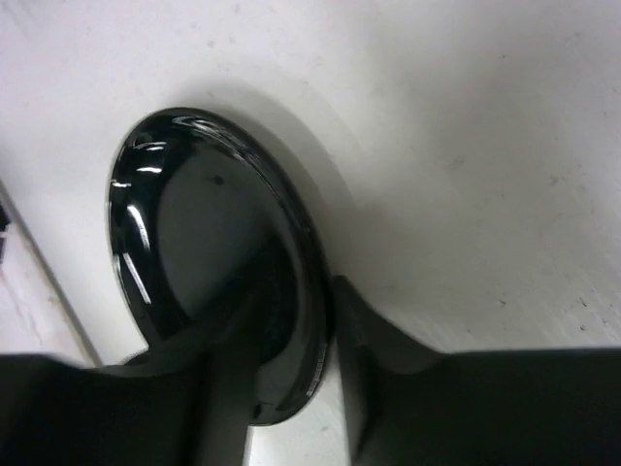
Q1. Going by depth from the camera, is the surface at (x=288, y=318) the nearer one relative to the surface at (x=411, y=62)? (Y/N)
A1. N

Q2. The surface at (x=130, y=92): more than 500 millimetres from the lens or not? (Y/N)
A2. N

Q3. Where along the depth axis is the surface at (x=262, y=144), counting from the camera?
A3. 157 millimetres

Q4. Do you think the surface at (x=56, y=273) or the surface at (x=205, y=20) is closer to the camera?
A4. The surface at (x=205, y=20)

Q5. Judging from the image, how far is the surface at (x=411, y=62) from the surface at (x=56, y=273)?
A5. 337 millimetres

